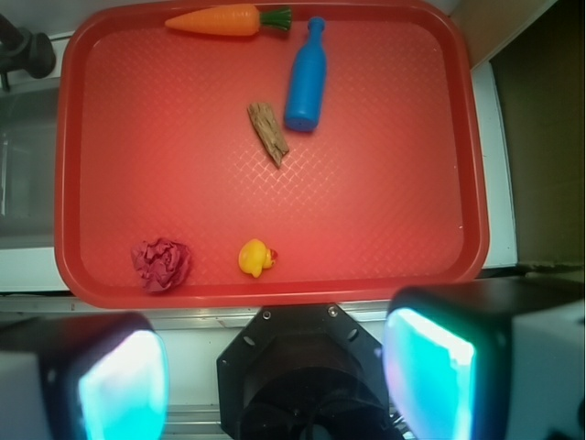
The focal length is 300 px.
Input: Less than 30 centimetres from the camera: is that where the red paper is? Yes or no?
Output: Yes
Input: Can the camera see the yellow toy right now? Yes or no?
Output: Yes
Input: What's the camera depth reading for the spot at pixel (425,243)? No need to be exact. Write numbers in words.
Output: Twenty-seven centimetres
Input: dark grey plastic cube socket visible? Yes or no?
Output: No
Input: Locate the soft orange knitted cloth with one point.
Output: Not visible
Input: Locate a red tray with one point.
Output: (385,183)
